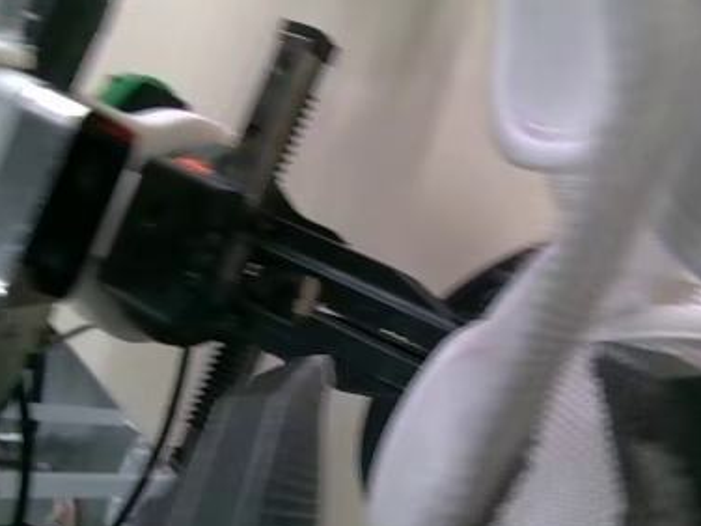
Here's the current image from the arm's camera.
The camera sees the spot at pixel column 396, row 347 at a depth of 0.159 m.
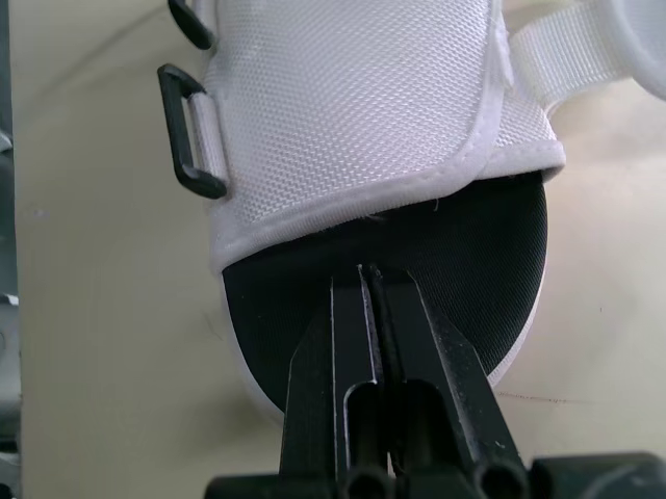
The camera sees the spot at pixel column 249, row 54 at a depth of 0.107 m.
